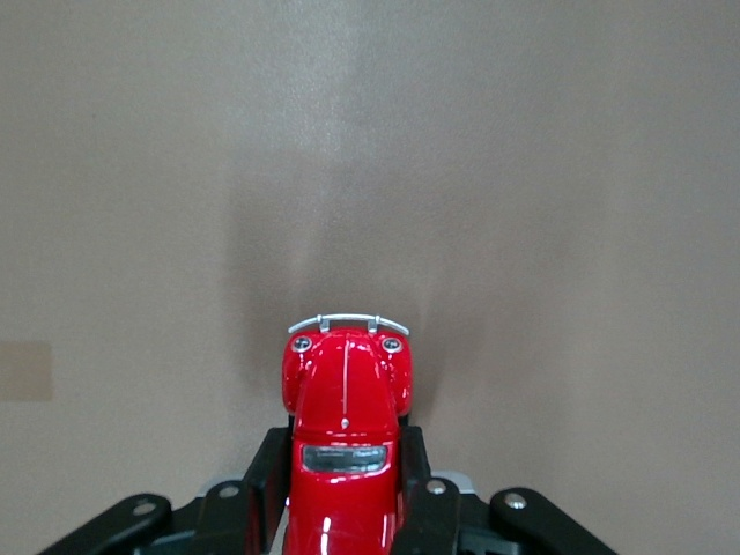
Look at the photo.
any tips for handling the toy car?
grip the sides gently, avoid scratching the paint
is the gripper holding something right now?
Yes, it has something between its jaws.
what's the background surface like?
plain, smooth greyish-beige surface
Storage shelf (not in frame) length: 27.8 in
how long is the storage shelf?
The storage shelf is 27.8 in long.
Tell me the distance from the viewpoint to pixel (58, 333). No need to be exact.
16 cm from the camera.
